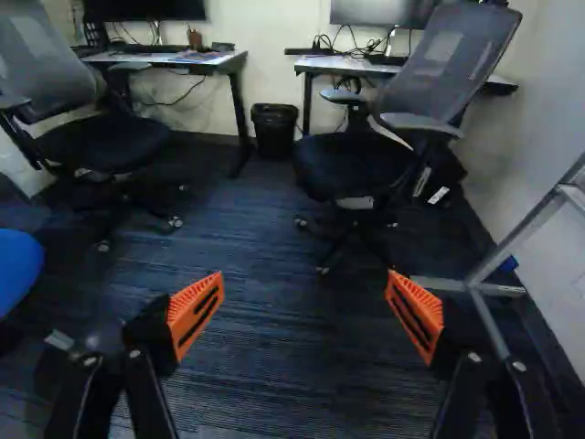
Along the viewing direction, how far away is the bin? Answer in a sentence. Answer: I'd estimate 1.75m.
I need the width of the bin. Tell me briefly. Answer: 0.32m wide.
